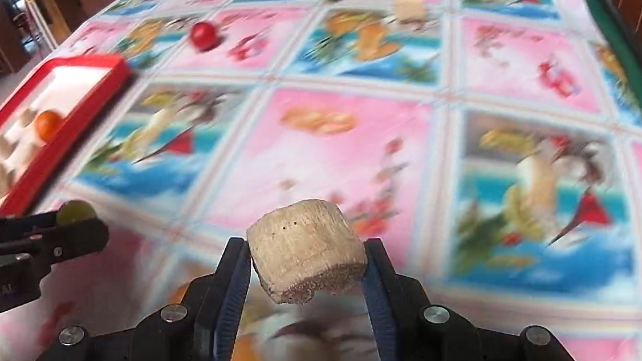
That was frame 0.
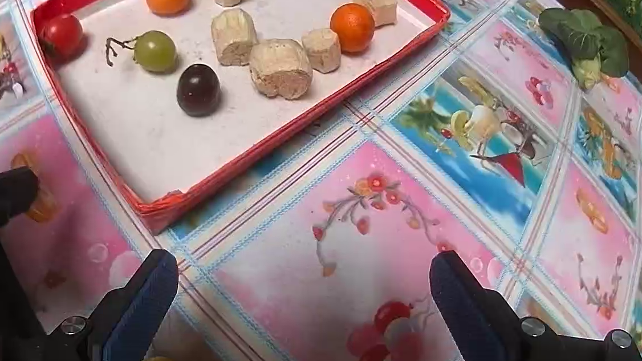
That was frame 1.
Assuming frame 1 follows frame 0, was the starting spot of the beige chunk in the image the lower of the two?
Yes
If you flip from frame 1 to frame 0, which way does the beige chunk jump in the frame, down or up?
Down
